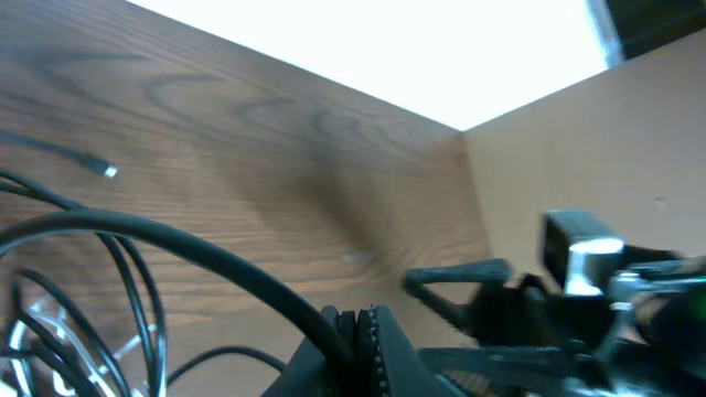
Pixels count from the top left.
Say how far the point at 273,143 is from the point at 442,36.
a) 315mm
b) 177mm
a

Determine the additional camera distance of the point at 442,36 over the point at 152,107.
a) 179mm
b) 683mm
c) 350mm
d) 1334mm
a

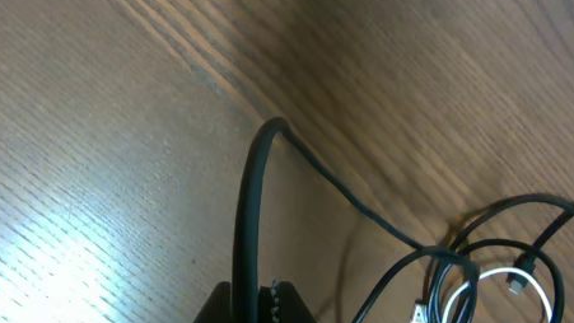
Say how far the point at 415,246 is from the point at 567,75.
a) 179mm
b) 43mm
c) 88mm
a

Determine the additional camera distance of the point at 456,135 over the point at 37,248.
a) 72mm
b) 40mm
a

